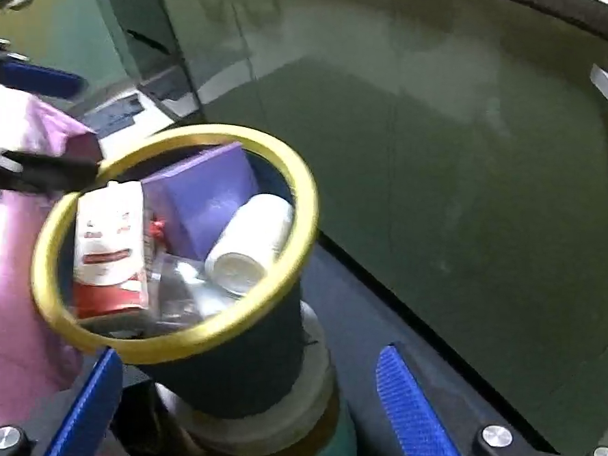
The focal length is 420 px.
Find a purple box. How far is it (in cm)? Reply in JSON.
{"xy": [193, 195], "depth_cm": 32.5}
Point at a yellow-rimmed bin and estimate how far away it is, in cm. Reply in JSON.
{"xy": [249, 352], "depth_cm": 33.6}
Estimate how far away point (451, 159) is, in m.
0.488
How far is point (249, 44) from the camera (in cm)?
77.0
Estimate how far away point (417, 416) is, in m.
0.080
